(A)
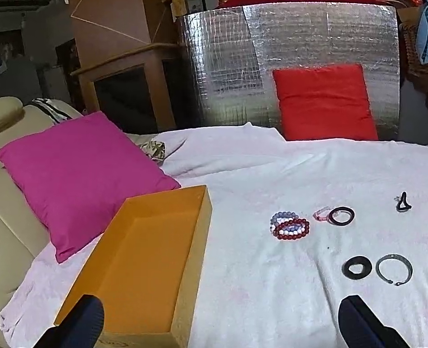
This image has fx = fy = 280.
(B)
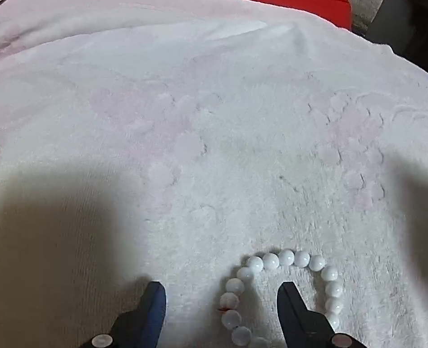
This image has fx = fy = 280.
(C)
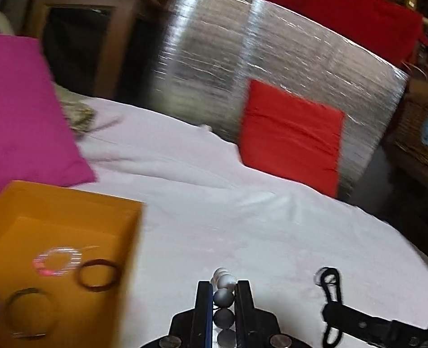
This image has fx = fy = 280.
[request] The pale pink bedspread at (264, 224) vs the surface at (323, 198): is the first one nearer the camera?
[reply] yes
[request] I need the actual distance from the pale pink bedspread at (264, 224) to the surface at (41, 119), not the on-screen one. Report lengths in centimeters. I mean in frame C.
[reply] 46.0
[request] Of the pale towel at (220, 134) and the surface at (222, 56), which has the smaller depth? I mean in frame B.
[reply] pale towel at (220, 134)
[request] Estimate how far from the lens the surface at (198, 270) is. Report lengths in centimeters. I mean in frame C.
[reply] 35.8
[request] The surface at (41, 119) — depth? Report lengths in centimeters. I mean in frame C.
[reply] 41.5
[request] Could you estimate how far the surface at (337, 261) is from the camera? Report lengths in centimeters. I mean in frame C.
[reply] 47.7
